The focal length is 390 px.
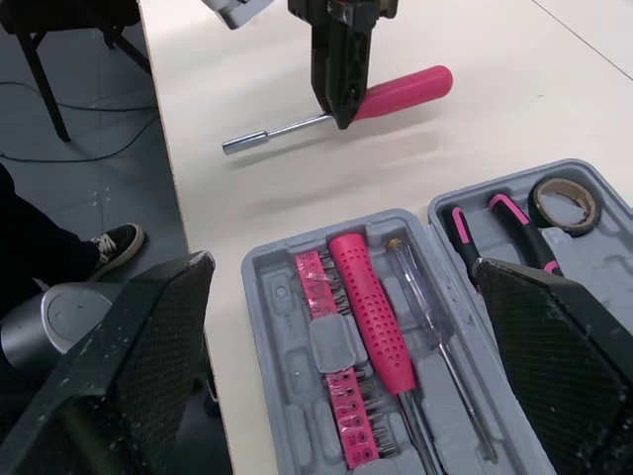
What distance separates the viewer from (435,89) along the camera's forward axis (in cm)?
28.4

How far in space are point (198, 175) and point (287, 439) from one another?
0.214m

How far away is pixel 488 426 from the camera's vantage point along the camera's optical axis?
19.4 centimetres

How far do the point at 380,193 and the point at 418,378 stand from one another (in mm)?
134

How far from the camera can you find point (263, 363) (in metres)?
0.224

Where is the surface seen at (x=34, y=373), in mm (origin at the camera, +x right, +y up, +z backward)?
(-225, -106, -305)

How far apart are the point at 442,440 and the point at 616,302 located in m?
0.132

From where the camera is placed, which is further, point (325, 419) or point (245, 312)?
point (245, 312)

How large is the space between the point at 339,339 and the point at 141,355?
0.557 ft

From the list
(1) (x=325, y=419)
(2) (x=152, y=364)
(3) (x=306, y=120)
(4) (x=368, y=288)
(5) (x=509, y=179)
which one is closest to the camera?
(2) (x=152, y=364)

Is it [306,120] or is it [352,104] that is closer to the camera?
[352,104]

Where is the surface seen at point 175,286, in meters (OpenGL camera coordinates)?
(-0.028, -0.009, -0.076)

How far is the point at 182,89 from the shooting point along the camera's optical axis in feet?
1.243

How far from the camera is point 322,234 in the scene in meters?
0.259

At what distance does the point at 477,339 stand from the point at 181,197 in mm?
237

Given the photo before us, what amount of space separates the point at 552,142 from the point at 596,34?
15.8 cm

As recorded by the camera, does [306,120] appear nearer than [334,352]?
No

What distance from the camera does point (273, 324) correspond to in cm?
24.3

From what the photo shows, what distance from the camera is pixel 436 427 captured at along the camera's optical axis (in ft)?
0.647

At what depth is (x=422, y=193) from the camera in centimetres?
28.4

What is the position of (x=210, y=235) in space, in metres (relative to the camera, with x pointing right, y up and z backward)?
(-0.080, 0.003, -0.289)

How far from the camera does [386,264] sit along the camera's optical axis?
0.825 feet

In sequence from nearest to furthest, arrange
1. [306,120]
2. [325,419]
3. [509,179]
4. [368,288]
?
1. [325,419]
2. [368,288]
3. [509,179]
4. [306,120]
